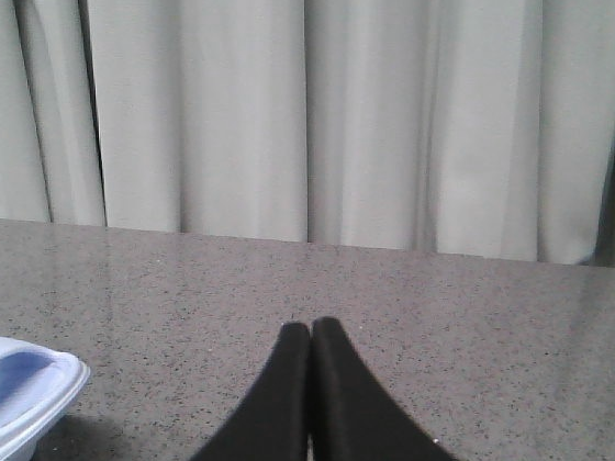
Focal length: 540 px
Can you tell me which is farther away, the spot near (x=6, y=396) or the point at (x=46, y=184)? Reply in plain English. The point at (x=46, y=184) is farther.
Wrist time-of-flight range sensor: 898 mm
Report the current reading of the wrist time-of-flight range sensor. The wrist time-of-flight range sensor reads 898 mm.
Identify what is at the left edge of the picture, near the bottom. It is part of a white object with a rounded rim and a blue inside, which looks like a dish or bowl.
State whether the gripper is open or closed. The gripper appears closed, with its dark fingers meeting at the bottom of the picture.
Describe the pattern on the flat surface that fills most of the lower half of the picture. It has a fine, speckled pattern in greyish-brown tones.
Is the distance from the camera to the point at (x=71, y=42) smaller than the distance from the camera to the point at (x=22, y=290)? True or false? false
